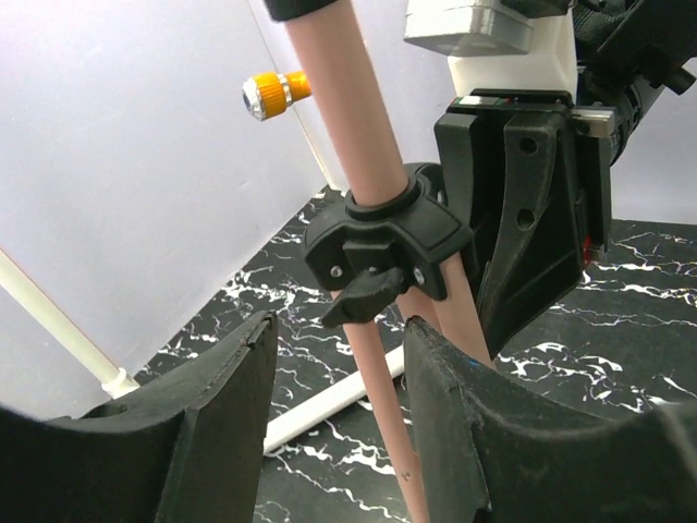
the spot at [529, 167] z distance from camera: 20.1 cm
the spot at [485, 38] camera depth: 18.0 cm
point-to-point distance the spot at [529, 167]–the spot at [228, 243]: 64.0 cm
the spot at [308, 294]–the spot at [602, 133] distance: 52.1 cm
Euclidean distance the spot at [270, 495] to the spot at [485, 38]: 43.4 cm
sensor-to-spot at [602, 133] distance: 19.4 cm
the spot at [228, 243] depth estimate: 77.9 cm
